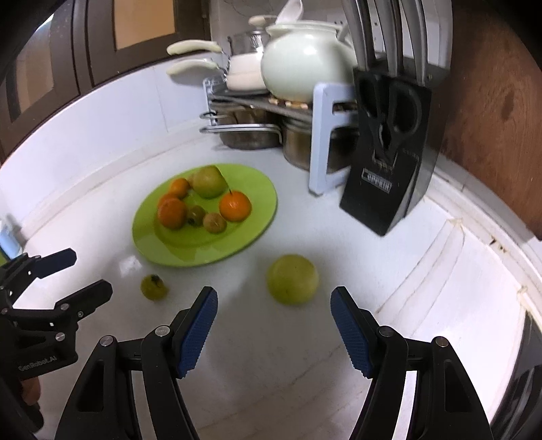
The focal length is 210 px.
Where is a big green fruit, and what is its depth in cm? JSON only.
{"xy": [292, 277], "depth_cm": 17.3}
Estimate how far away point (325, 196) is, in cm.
31.2
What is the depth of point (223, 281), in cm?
21.7
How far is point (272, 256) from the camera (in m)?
0.238
